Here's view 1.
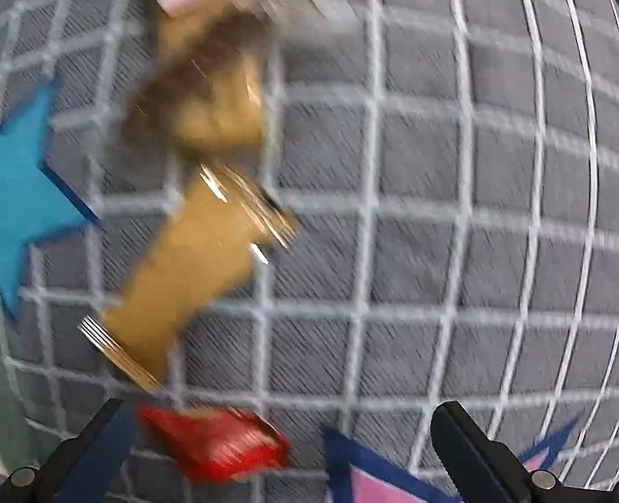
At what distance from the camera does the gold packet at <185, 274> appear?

The depth is 121mm.

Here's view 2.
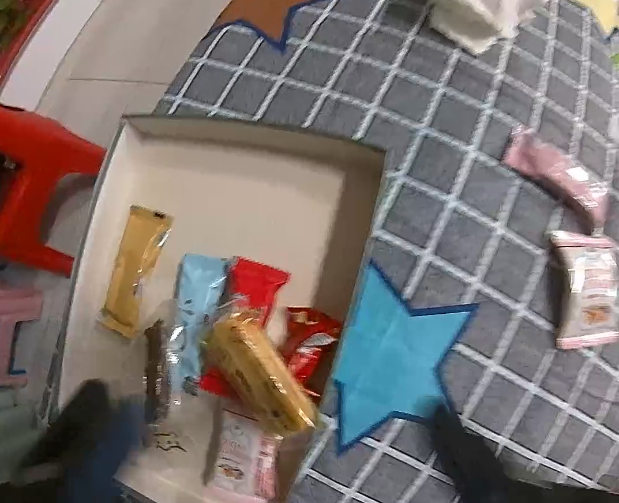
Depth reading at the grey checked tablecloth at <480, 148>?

The camera is 237mm from the grey checked tablecloth at <480, 148>.

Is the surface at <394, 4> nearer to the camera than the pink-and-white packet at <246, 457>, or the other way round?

The pink-and-white packet at <246, 457> is in front.

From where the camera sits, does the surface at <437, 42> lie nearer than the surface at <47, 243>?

Yes

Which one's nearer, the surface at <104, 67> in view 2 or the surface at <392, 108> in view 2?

The nearer one is the surface at <392, 108> in view 2.

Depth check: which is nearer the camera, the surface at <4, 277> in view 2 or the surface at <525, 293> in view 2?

Going with the surface at <525, 293> in view 2.

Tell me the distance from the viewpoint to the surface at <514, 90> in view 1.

111mm from the camera.

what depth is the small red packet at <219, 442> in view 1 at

130mm.

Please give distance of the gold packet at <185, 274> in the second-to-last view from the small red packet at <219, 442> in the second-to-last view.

72mm or so.

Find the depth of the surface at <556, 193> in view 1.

115mm or so.

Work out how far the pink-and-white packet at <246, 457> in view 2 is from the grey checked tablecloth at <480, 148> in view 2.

It comes to 277mm.

